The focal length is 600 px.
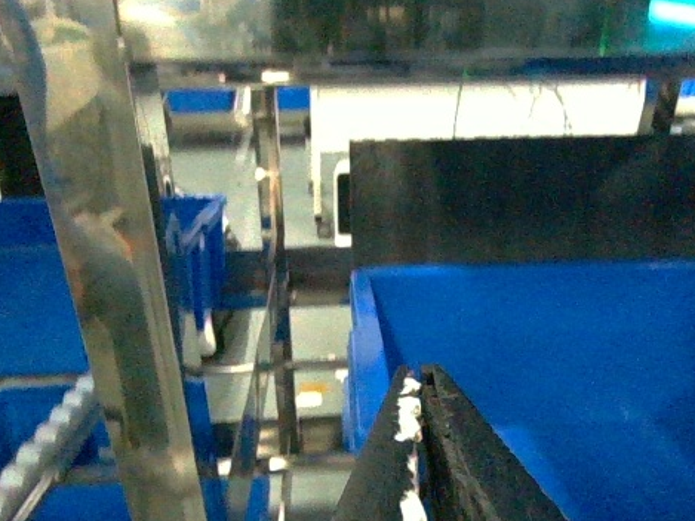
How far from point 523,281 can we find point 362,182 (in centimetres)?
16.6

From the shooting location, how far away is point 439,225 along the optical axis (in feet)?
1.73

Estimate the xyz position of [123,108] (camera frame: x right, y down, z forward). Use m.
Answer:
(-0.075, -0.051, 0.202)

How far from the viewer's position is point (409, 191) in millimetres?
516

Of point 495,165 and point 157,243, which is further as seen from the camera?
point 495,165

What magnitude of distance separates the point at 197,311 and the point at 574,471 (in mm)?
496

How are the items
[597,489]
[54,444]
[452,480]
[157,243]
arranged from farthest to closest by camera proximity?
[54,444]
[597,489]
[157,243]
[452,480]

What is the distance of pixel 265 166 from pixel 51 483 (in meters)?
0.54

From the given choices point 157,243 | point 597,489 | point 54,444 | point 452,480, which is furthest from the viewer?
point 54,444

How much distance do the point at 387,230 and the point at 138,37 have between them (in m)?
0.35

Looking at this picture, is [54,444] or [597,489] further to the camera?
[54,444]

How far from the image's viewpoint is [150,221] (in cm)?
22.2

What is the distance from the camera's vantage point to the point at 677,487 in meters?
0.49

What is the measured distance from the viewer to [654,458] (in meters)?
0.53

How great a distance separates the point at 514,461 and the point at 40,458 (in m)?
0.62

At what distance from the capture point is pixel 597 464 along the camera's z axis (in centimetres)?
52.0

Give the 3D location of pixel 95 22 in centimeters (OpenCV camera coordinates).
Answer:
(-7.9, -7.5, 18.9)

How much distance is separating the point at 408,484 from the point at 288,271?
1.09 m

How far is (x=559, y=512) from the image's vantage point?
68 millimetres

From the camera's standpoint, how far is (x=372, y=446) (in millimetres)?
78

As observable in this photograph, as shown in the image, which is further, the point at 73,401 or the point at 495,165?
the point at 73,401

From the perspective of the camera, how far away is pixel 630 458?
526 millimetres

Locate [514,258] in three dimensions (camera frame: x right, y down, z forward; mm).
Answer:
(151, -1, 538)
